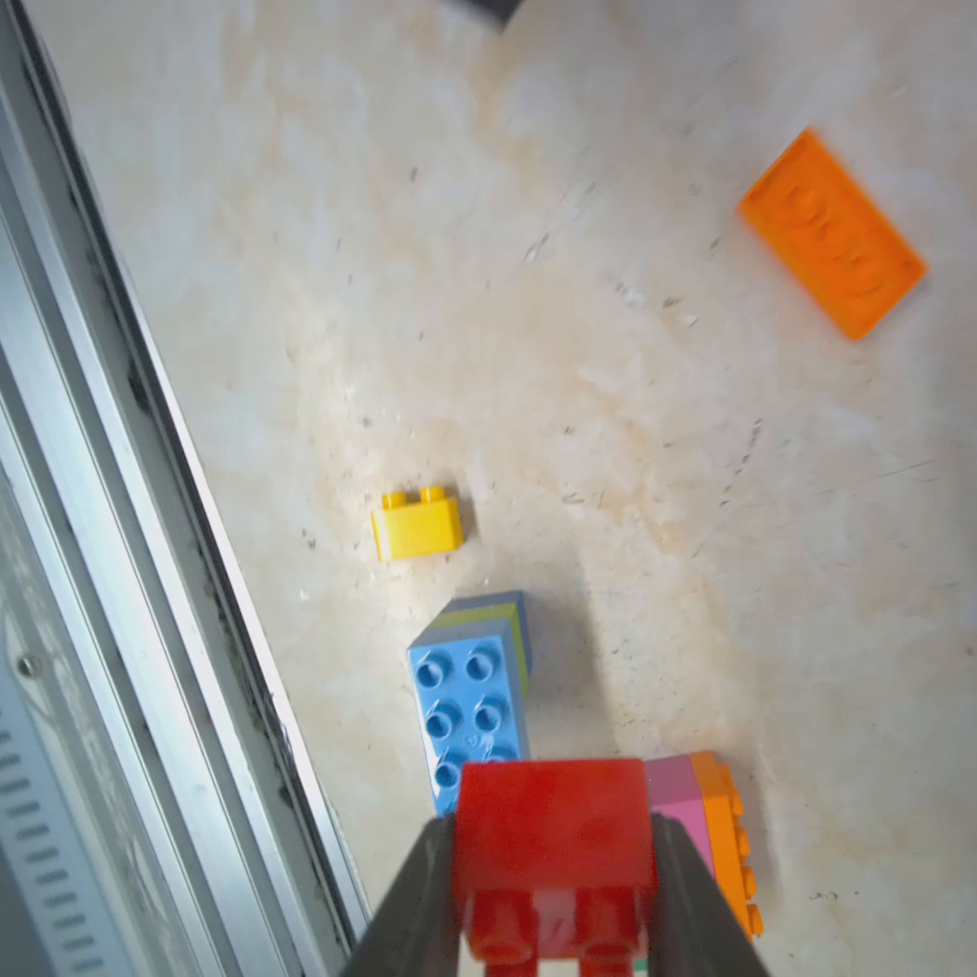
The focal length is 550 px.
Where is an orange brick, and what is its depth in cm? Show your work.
Pixel: (810, 212)
Opposite edges: (771, 167), (893, 306)
Apparent span = sqrt((893 - 771)^2 + (306 - 167)^2) = 185 px
Real span: about 6.4 cm
Depth = focal length * real span / apparent span = 550 * 6.4 / 185 = 19.0 cm
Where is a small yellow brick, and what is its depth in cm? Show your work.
Pixel: (414, 531)
Opposite edges: (374, 529), (458, 515)
Apparent span = sqrt((458 - 374)^2 + (529 - 515)^2) = 85 px
Real span: about 3.4 cm
Depth = focal length * real span / apparent span = 550 * 3.4 / 85 = 22.0 cm
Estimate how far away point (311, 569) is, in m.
0.236
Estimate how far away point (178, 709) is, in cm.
24.6
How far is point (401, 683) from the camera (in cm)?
23.9
